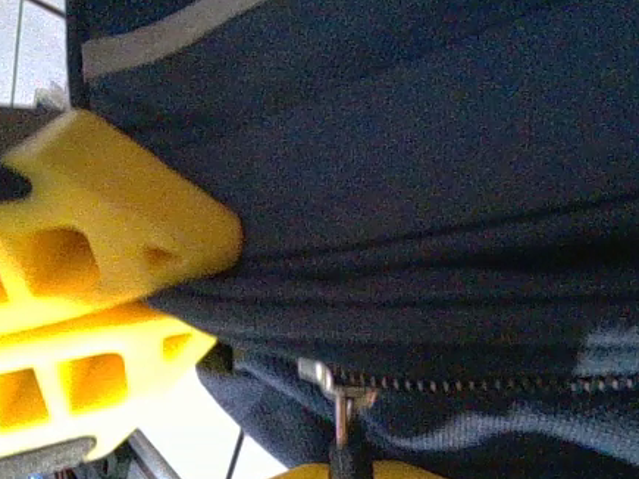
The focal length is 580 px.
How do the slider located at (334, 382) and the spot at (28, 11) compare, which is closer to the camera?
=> It's the slider located at (334, 382).
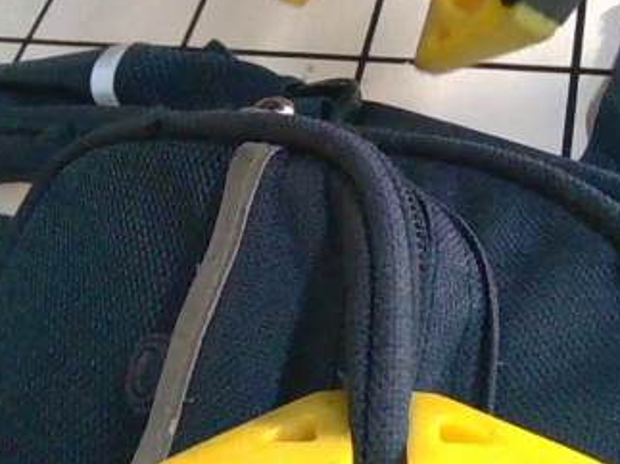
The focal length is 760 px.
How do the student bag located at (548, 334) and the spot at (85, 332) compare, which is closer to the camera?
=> It's the student bag located at (548, 334).
